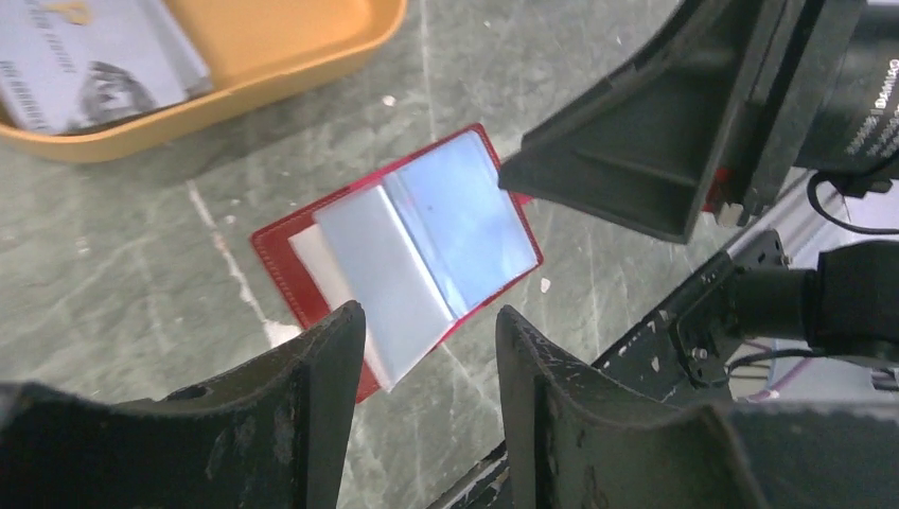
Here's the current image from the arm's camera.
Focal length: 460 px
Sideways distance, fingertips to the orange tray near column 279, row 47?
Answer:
8.2 centimeters left
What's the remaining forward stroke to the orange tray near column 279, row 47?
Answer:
14.9 centimeters
